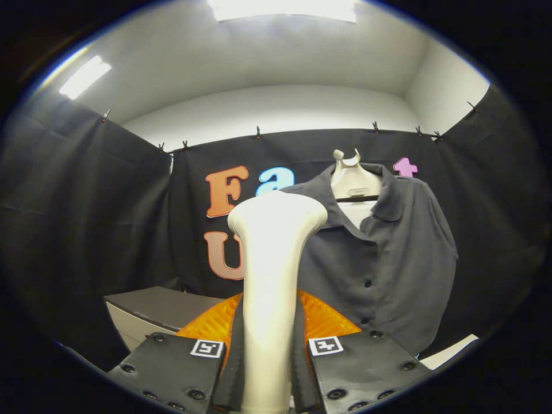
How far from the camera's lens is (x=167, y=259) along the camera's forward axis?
104.6 centimetres

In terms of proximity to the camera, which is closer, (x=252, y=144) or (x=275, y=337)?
(x=275, y=337)

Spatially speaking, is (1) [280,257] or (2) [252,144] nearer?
(1) [280,257]

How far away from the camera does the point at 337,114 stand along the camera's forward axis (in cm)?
162.3

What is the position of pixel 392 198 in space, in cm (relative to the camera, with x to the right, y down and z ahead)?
(24.5, -2.3, 34.3)

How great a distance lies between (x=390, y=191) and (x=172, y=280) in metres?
1.288

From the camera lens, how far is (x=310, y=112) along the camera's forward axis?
5.443 ft

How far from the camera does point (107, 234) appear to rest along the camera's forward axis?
65.0cm

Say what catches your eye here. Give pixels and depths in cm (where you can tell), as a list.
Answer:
- pale hanger (352, 177)
- grey shirt (384, 264): 30.8 cm
- grey box (154, 313): 38.8 cm
- garment steamer (272, 276): 11.5 cm

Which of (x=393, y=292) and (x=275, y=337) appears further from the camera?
(x=393, y=292)

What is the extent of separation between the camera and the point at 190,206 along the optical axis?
1195 mm

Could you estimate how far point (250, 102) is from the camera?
5.889ft

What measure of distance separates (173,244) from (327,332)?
4.203 ft

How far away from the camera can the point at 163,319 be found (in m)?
0.359

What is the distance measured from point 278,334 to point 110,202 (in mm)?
1070

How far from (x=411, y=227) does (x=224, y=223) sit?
0.978m

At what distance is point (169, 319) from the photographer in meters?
0.371

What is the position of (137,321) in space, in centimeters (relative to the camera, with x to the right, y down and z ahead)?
(-38.6, 36.7, 31.9)
